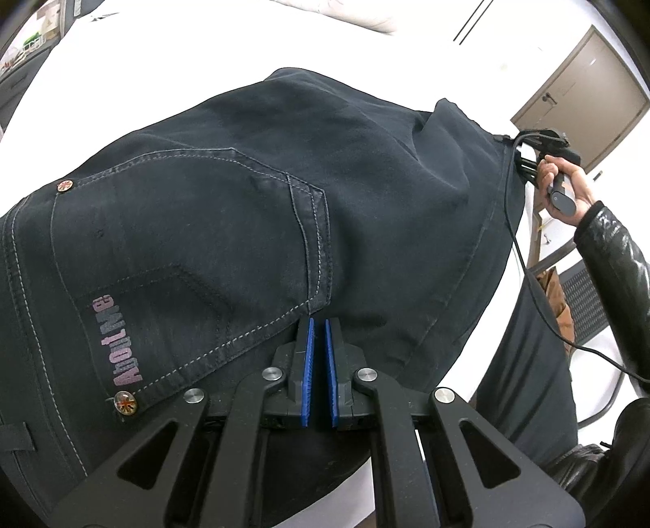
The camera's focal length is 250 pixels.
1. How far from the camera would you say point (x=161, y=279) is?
94 mm
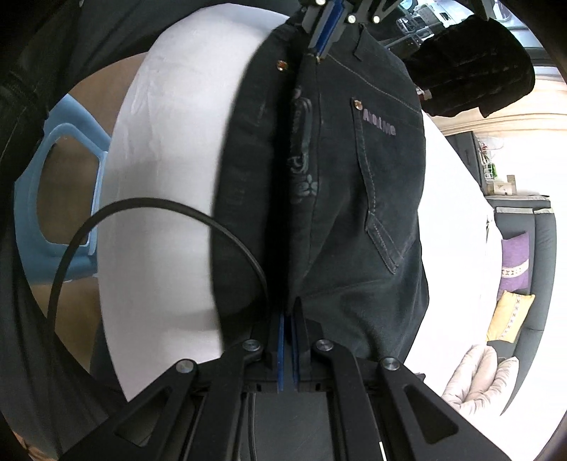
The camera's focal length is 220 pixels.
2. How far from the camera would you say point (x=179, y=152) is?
105 mm
